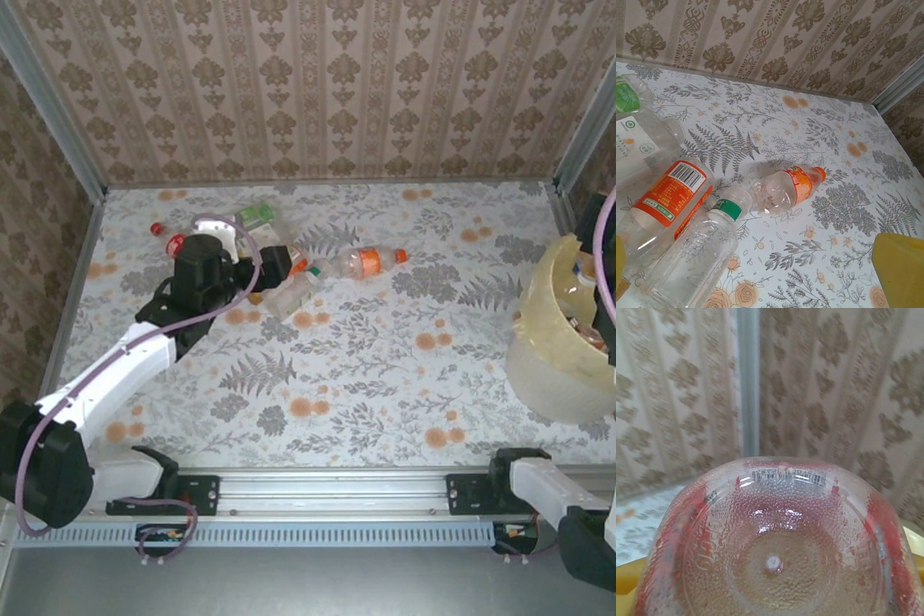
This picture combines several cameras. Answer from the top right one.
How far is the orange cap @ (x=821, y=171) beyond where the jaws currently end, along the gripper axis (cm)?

30.1

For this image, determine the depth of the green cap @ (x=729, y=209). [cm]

29.8

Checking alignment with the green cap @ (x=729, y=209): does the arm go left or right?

left

